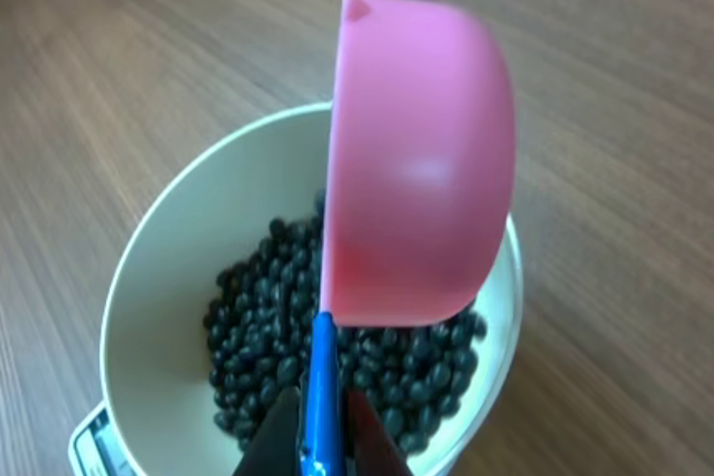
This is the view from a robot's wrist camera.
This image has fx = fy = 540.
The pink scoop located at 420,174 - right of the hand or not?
Yep
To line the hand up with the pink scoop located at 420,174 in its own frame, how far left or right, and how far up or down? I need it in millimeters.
Right 18 mm, up 37 mm
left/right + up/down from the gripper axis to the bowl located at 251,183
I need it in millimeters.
Left 37 mm, down 23 mm
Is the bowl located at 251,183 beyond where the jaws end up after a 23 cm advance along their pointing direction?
Nope
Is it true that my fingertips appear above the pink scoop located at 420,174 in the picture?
Nope
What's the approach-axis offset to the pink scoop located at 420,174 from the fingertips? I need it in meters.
Roughly 0.022 m
